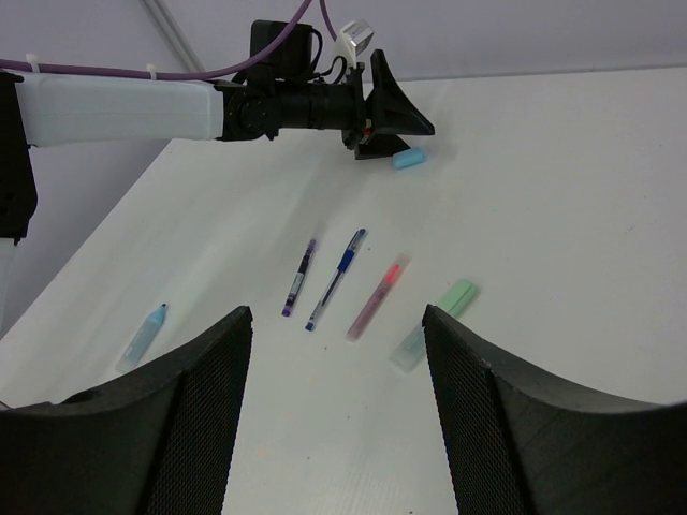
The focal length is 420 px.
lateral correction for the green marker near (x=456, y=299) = 5 in right.
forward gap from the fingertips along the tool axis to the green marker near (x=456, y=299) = 7 in.
